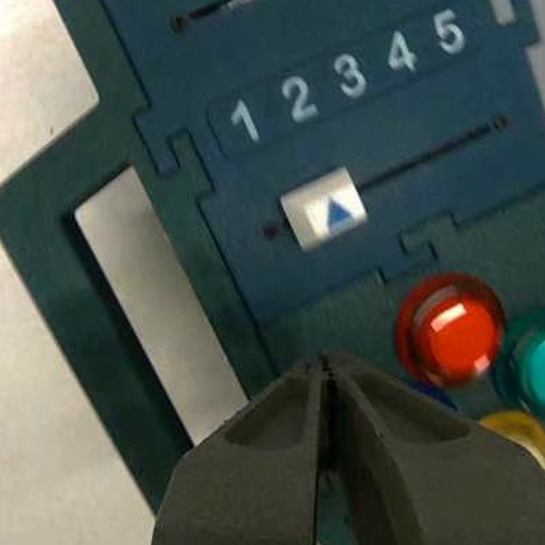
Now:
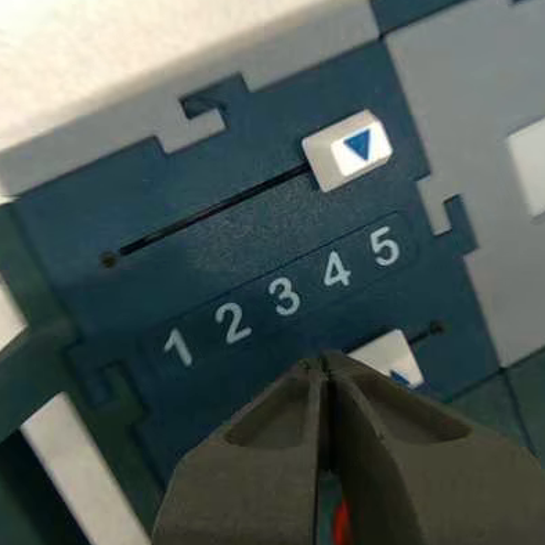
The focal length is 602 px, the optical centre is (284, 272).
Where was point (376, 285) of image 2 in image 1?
[440, 72]
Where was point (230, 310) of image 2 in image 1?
[296, 85]
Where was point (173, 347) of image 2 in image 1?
[240, 120]
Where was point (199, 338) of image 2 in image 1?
[265, 112]
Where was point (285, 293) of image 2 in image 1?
[350, 72]
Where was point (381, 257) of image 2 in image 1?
[444, 43]
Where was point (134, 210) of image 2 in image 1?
out of view
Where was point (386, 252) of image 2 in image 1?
[450, 37]
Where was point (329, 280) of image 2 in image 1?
[394, 61]
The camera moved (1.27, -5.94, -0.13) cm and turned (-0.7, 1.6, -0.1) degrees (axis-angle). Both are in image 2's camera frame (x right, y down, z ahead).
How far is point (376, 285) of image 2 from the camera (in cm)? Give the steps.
Match in image 1: (440, 72)
Lens distortion: small
Corrected for the turn = (440, 72) rotated by (0.7, -1.6, 0.1) degrees = (423, 65)
Shift in y = 65 - 285 = -220 px
Pixels from centre = 65 - 272 = -207 px
Depth = (focal length × move down - pixels from centre × move ahead) / shift = (602 × (-5.94) - (-207) × (-0.13)) / (-220) = (-3575.88 - 26.91) / (-220) = -3602.79 / (-220) = 16.4 cm
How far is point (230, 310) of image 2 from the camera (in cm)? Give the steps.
Match in image 1: (296, 85)
Lens distortion: small
Corrected for the turn = (296, 85) rotated by (0.7, -1.6, 0.1) degrees = (280, 77)
Shift in y = 77 - 310 = -233 px
Pixels from centre = 77 - 272 = -195 px
Depth = (focal length × move down - pixels from centre × move ahead) / shift = (602 × (-5.94) - (-195) × (-0.13)) / (-233) = (-3575.88 - 25.35) / (-233) = -3601.23 / (-233) = 15.5 cm
